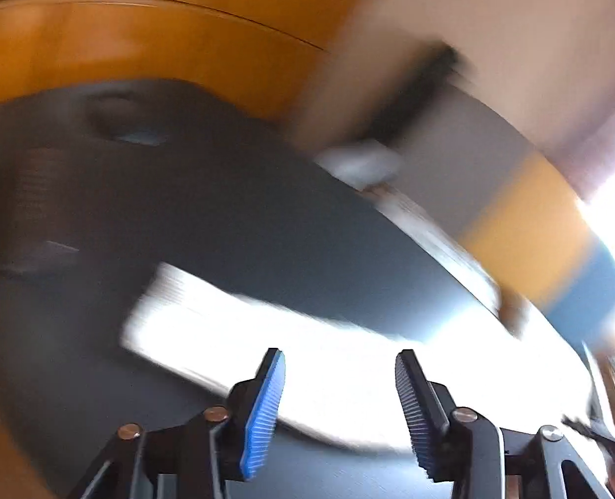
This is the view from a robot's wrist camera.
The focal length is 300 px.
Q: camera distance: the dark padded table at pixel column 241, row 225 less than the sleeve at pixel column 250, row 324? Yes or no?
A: no
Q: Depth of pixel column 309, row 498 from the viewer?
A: roughly 146 mm
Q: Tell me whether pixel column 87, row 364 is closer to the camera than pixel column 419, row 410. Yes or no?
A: no
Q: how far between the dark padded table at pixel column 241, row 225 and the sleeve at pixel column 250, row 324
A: roughly 117 mm
